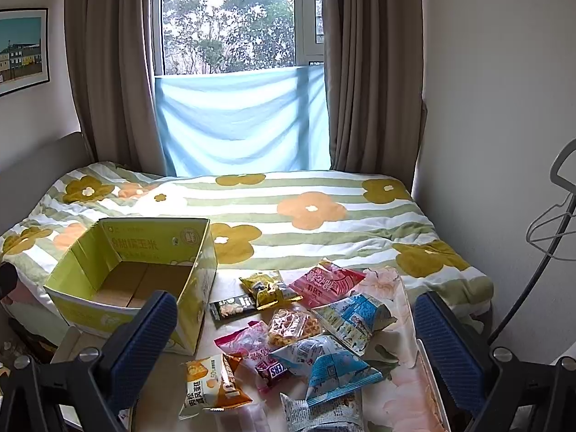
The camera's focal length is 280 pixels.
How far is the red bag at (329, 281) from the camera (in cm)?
52.4
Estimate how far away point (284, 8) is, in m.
1.331
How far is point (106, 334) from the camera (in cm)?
39.4
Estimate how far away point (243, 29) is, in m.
1.386
